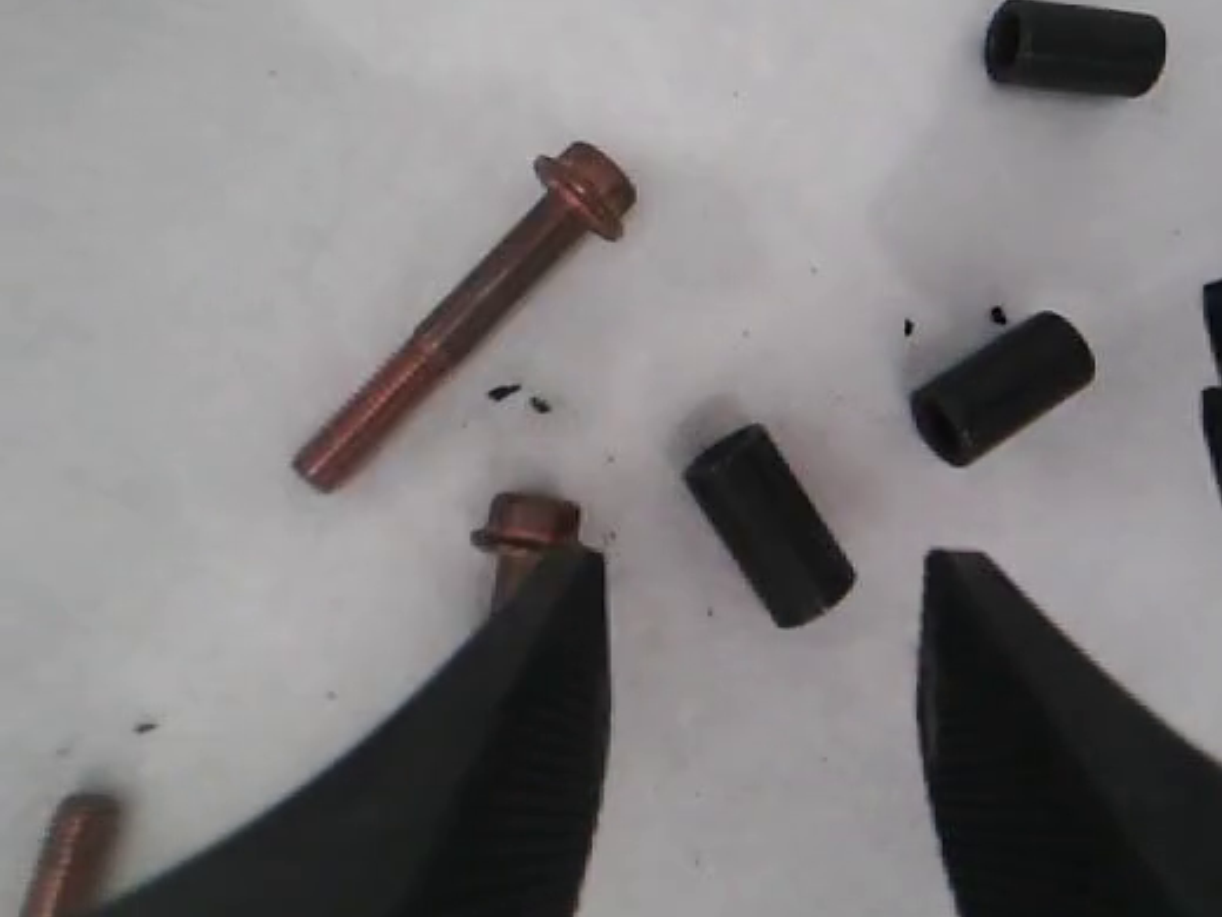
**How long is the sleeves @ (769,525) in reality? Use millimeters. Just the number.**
36

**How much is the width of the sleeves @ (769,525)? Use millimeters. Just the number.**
17

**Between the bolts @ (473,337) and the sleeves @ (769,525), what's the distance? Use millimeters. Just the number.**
62

